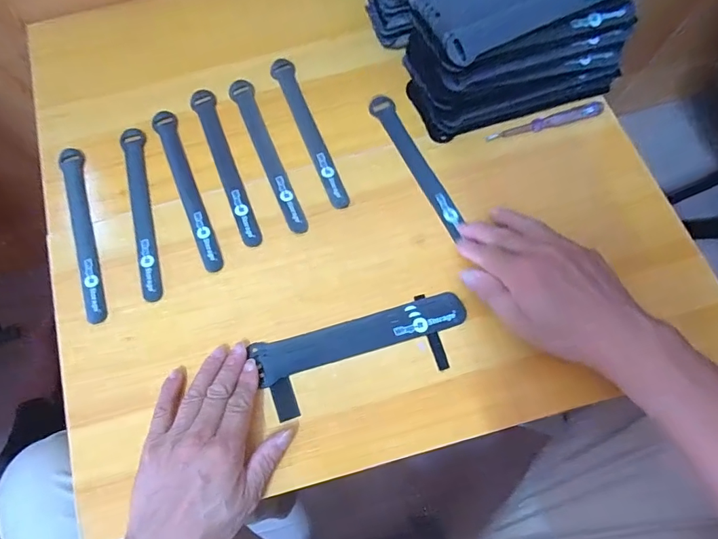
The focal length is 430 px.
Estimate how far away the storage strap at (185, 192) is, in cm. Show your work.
Endpoints: (160, 111), (215, 272)
Physical size ≈ 17.4 cm
Size in the image = √((215 - 160)² + (272 - 111)²) = 170 px
Distance from the camera = focal length × physical size / size in the image = 430 × 17.4 / 170 = 44.0 cm
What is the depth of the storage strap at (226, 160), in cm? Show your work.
Endpoints: (199, 90), (252, 247)
Physical size ≈ 17.2 cm
Size in the image = √((252 - 199)² + (247 - 90)²) = 166 px
Distance from the camera = focal length × physical size / size in the image = 430 × 17.2 / 166 = 44.6 cm
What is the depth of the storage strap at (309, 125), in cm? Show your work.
Endpoints: (277, 59), (346, 207)
Physical size ≈ 17.2 cm
Size in the image = √((346 - 277)² + (207 - 59)²) = 163 px
Distance from the camera = focal length × physical size / size in the image = 430 × 17.2 / 163 = 45.4 cm
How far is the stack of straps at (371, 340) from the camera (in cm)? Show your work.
Endpoints: (257, 366), (461, 301)
Physical size ≈ 19.3 cm
Size in the image = √((461 - 257)² + (366 - 301)²) = 214 px
Distance from the camera = focal length × physical size / size in the image = 430 × 19.3 / 214 = 38.8 cm
